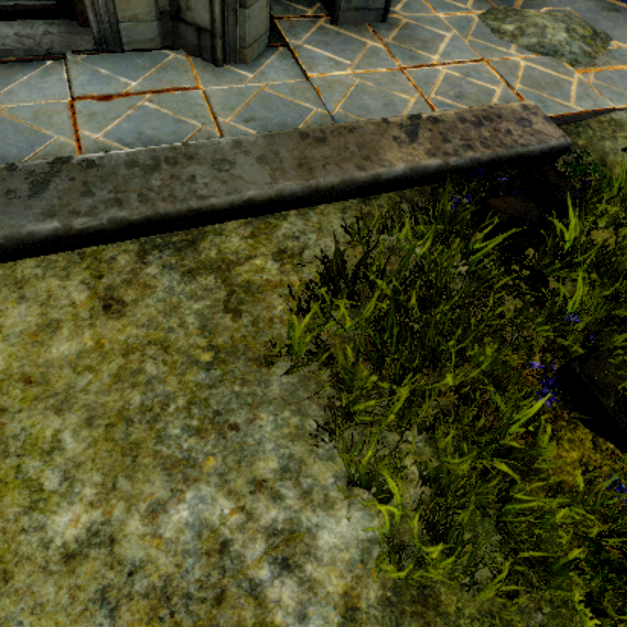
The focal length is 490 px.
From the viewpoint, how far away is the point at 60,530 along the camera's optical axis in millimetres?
2336

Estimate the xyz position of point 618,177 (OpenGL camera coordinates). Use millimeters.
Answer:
(3150, 1411, -4751)

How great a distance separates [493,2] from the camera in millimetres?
6183

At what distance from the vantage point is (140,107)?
13.8 feet

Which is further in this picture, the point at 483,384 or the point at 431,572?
the point at 483,384

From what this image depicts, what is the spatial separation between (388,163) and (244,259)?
1.50 meters

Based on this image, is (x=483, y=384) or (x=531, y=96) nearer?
(x=483, y=384)

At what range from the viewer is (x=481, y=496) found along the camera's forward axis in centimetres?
243

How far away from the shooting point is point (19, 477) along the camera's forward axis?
250 cm

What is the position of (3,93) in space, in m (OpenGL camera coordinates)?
(-2.58, 1.86, -4.12)

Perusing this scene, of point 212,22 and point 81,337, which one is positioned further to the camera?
point 212,22

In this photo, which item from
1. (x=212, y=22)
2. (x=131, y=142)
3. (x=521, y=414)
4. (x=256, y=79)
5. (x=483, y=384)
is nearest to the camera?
(x=521, y=414)

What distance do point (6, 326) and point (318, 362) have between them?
6.31 feet

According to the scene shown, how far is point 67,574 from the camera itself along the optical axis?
7.29ft

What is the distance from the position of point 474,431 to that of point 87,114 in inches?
152

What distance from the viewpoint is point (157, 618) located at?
2.12m

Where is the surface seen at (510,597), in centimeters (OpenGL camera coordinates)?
(88, -124, -219)

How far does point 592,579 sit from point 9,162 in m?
4.48

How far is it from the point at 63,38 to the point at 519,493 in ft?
16.8

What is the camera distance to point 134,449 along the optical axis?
8.53 ft

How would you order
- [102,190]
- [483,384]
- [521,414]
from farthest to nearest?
[102,190]
[483,384]
[521,414]

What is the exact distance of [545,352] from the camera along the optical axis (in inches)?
126

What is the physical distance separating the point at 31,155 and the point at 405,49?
3.90 metres
